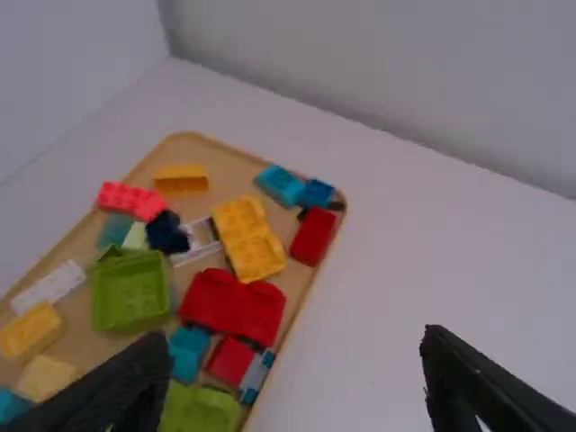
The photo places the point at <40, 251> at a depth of 37.9 cm.
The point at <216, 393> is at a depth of 28.9 cm.
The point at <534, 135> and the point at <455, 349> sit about 50.4 cm from each other.
